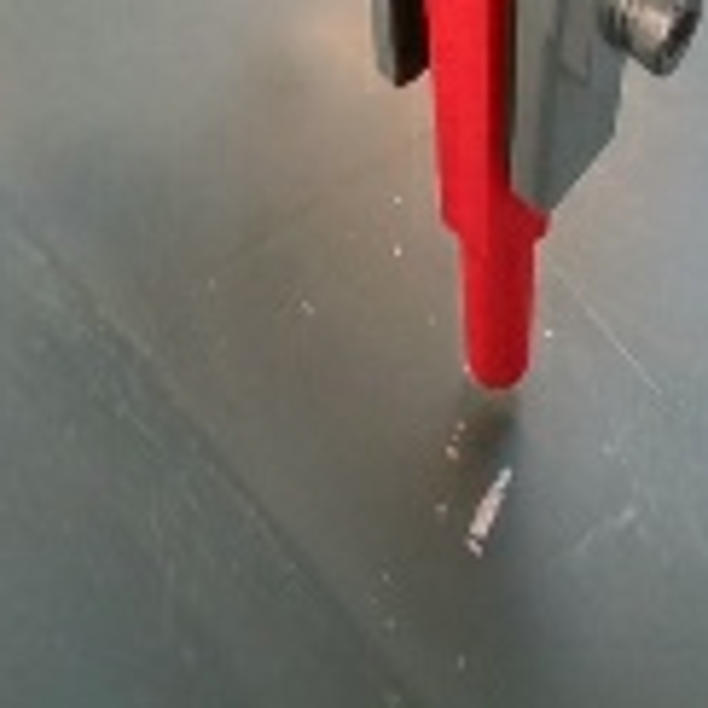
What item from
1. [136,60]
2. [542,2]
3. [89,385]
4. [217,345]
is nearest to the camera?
[542,2]

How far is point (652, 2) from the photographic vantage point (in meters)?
0.104

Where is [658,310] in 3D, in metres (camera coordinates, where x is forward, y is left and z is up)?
(0.218, -0.076, 0.008)

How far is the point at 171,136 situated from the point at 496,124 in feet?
0.471

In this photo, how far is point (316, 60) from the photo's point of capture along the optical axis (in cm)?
26.6

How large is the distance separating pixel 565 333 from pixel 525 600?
52mm

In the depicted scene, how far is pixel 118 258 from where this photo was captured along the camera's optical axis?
0.248 metres

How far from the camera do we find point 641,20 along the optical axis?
0.105 meters

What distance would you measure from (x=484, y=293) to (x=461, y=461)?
47mm

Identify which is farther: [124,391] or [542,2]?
[124,391]

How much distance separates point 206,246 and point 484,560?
98 millimetres

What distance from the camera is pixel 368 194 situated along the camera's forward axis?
0.244 metres

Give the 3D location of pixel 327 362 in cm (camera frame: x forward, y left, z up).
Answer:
(22.6, 0.6, -0.1)

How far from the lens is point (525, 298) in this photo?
0.176 m

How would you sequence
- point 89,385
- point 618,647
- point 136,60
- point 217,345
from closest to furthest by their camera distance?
1. point 618,647
2. point 89,385
3. point 217,345
4. point 136,60

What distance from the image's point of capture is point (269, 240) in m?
0.243

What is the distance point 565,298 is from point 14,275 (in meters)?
0.136

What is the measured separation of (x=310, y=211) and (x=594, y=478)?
0.304 ft

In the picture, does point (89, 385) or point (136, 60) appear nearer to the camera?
point (89, 385)

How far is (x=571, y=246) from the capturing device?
0.229 meters

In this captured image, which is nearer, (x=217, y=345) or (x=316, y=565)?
(x=316, y=565)

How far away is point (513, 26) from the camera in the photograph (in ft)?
0.415

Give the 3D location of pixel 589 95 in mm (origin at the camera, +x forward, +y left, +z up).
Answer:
(128, -34, 28)
